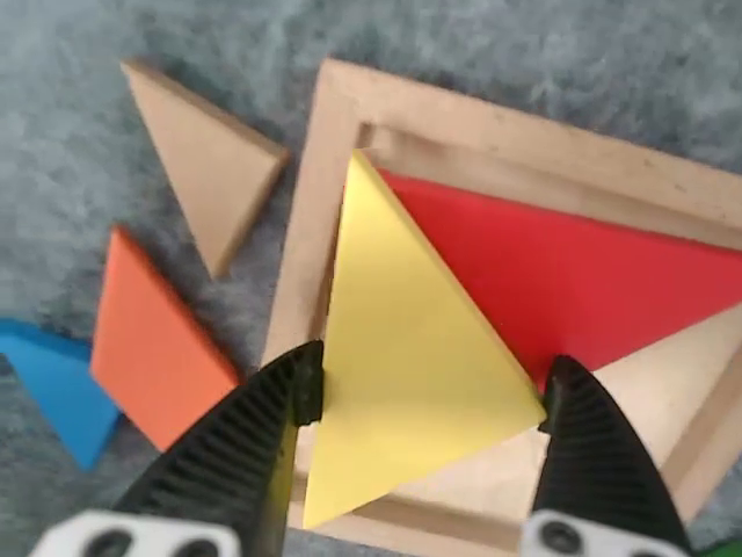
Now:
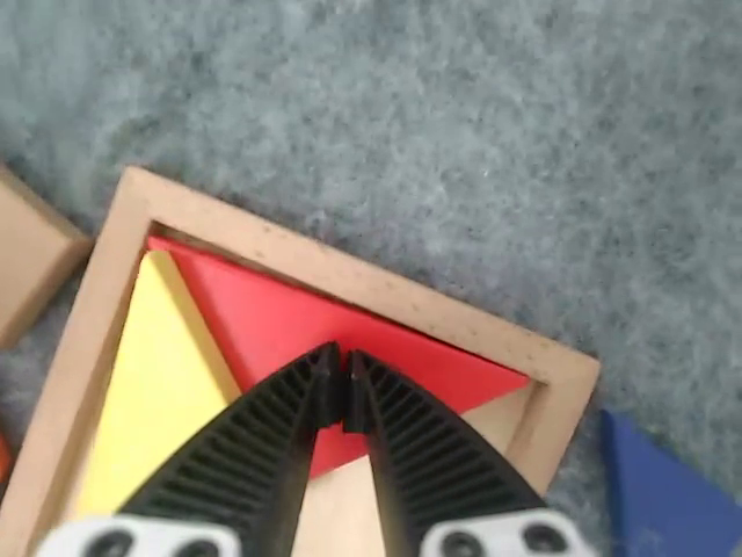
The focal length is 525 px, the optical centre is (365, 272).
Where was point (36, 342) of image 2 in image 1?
[245, 268]
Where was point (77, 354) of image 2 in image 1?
[299, 277]
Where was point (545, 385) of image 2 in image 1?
out of view
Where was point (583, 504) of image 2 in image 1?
out of view
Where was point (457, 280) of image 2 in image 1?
[715, 142]
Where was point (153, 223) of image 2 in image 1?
[362, 127]
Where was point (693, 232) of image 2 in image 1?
out of view
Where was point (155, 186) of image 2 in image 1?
[364, 80]
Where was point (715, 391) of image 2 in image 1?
out of view
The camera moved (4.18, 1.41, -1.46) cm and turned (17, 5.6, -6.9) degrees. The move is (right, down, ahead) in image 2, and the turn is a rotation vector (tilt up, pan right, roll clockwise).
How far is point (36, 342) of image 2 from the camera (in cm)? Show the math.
Match in image 1: (245, 268)
Lens distortion: small
Corrected for the turn = (245, 268) rotated by (-17, -5.6, 6.9) degrees = (175, 411)
Parallax in x = 175 - 36 = 139 px
Pixels from centre = 175 - 365 = -190 px
Depth = (focal length · move right - pixels from centre · move ahead) / parallax = (525 · 4.18 - (-190) · (-1.46)) / 139 = (2194.5 - 277.4) / 139 = 1917.1 / 139 = 13.8 cm
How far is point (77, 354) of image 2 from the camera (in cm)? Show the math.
Match in image 1: (299, 277)
Lens distortion: small
Corrected for the turn = (299, 277) rotated by (-17, -5.6, 6.9) degrees = (231, 427)
Parallax in x = 231 - 77 = 154 px
Pixels from centre = 231 - 365 = -134 px
Depth = (focal length · move right - pixels from centre · move ahead) / parallax = (525 · 4.18 - (-134) · (-1.46)) / 154 = (2194.5 - 195.64) / 154 = 1998.86 / 154 = 13.0 cm
